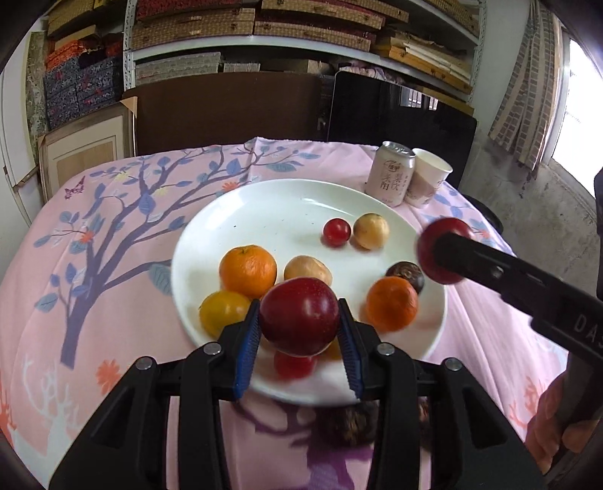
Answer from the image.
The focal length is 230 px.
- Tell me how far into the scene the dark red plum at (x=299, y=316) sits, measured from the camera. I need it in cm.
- It's roughly 9.4 cm from the lens.
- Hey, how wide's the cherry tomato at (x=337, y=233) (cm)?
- About 3.1 cm.
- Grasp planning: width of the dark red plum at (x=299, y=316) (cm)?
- Looks like 3.6 cm.
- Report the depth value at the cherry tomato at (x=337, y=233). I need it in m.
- Around 0.240 m.
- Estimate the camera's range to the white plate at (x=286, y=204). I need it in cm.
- Looks like 28.5 cm.
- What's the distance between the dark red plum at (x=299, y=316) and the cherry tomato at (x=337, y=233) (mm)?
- That's roughly 158 mm.
